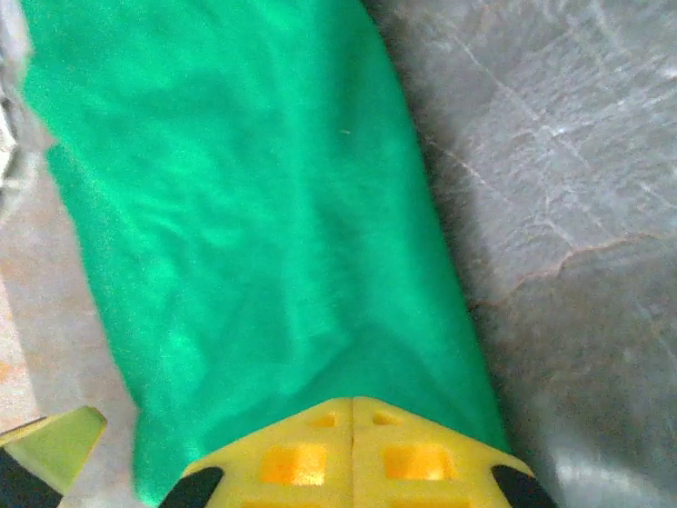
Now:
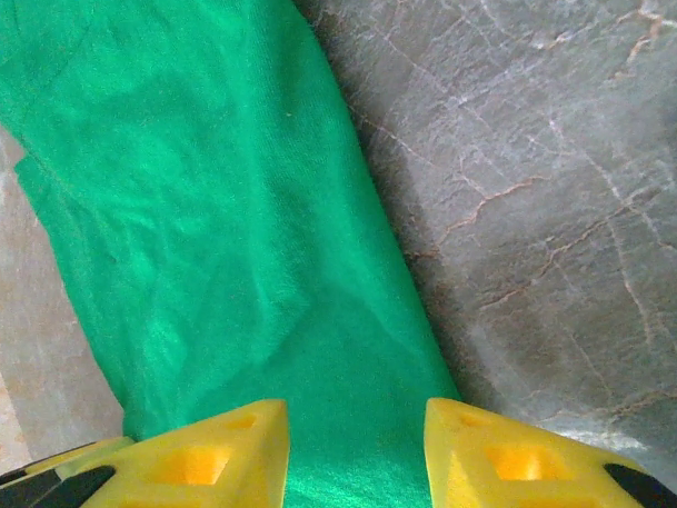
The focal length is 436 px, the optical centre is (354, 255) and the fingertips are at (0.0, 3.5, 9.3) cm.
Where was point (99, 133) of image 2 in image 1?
[130, 130]
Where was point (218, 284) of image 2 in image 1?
[247, 304]
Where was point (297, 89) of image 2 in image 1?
[357, 103]
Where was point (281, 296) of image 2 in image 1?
[319, 329]
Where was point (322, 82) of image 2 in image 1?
[388, 97]
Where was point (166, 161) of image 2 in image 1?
[199, 166]
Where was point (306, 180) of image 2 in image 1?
[358, 207]
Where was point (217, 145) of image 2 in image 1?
[257, 155]
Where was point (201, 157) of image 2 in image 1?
[239, 166]
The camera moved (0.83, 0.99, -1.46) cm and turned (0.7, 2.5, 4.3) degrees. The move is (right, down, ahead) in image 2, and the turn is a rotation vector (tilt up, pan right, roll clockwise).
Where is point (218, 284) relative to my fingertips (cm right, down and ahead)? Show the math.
Same point in image 1: (247, 304)
Lens distortion: small
Corrected for the turn = (247, 304) rotated by (-0.7, -2.5, -4.3) degrees = (231, 319)
Shift in y = 319 − 284 = 35 px
Pixels from centre = 319 − 255 = 64 px
Depth = (focal length × move down − pixels from centre × move ahead) / shift = (436 × 0.99 − 64 × (-1.46)) / 35 = (431.64 − (-93.44)) / 35 = 525.08 / 35 = 15.0 cm
Right of the camera = (x − centre x) × depth / focal length = (218 − 354) × 15.0 / 436 = -4.7 cm
Down from the camera = (y − centre y) × depth / focal length = (284 − 255) × 15.0 / 436 = 1.0 cm
Offset = (right, down, depth) − fingertips = (-4.7, 1.0, 15.0) − (0.0, 3.5, 9.3) = (-4.7, -2.5, 5.7) cm
Between the fingers? no
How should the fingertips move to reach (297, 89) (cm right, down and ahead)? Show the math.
Same point in image 1: (357, 103)
Lens distortion: small
Corrected for the turn = (357, 103) rotated by (-0.7, -2.5, -4.3) degrees = (327, 110)
Shift in x = 327 − 297 = 30 px
Pixels from centre = 327 − 354 = -27 px
Depth = (focal length × move right − pixels from centre × move ahead) / shift = (436 × 0.83 − (-27) × (-1.46)) / 30 = (361.88 − 39.42) / 30 = 322.46 / 30 = 10.7 cm
Right of the camera = (x − centre x) × depth / focal length = (297 − 354) × 10.7 / 436 = -1.4 cm
Down from the camera = (y − centre y) × depth / focal length = (89 − 255) × 10.7 / 436 = -4.1 cm
Offset = (right, down, depth) − fingertips = (-1.4, -4.1, 10.7) − (0.0, 3.5, 9.3) = (-1.4, -7.6, 1.4) cm
Between the fingers? no
